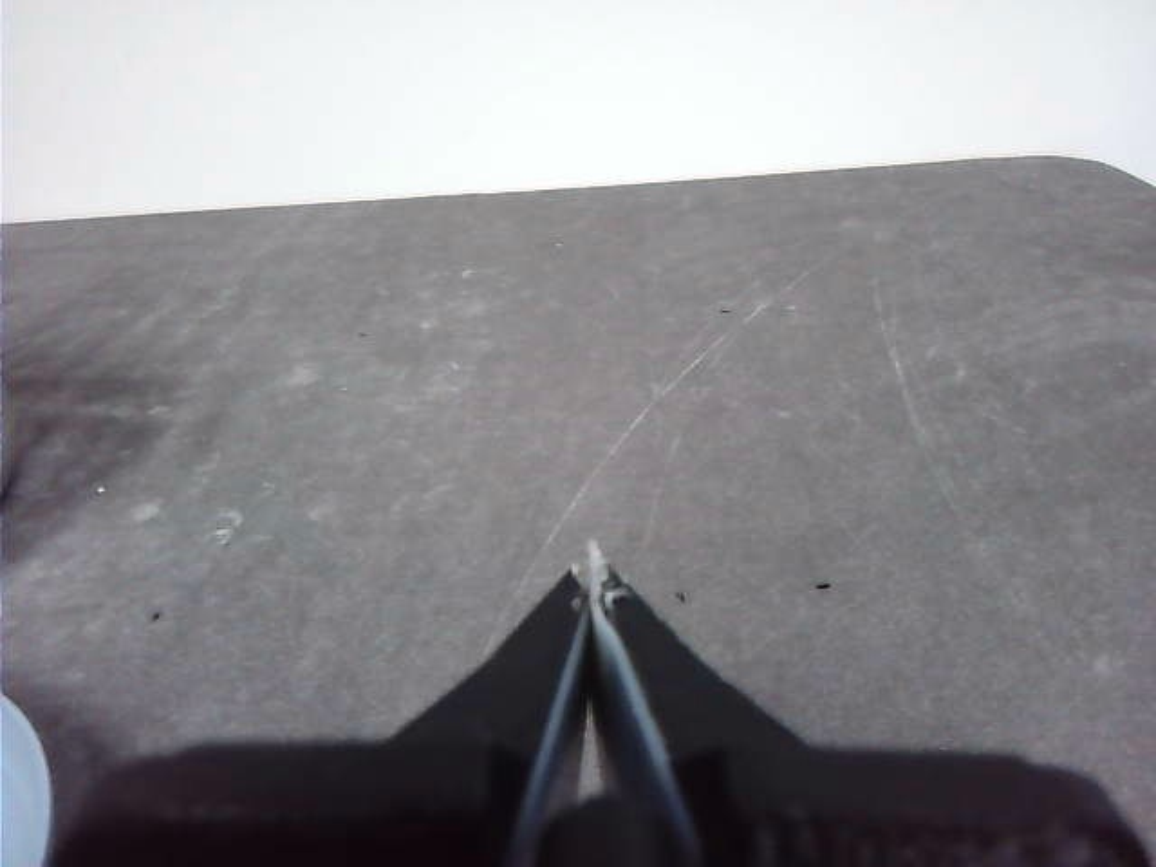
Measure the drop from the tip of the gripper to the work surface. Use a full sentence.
The tool tip's height over the work surface is 11.8 centimeters.
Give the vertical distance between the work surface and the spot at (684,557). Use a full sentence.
The spot at (684,557) is 0.0 centimeters above the work surface.
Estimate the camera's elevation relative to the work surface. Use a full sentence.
The camera is 21.3 centimeters above the work surface.
